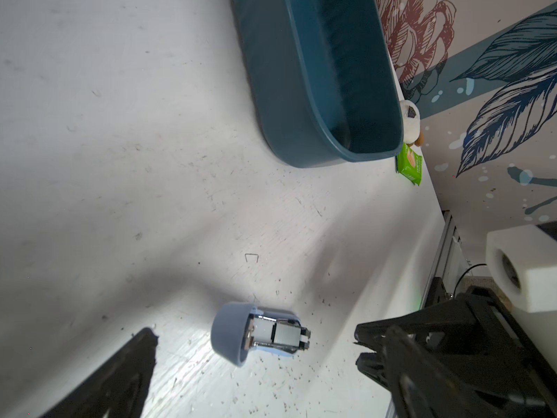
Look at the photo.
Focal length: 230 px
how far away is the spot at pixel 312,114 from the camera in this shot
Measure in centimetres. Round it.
About 15 centimetres
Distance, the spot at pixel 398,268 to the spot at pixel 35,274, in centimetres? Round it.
About 38 centimetres
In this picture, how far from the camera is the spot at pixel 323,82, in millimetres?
About 283 millimetres
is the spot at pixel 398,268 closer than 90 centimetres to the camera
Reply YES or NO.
YES
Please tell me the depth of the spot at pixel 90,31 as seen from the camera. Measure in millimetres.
About 127 millimetres
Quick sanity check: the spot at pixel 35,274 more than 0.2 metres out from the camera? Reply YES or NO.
NO
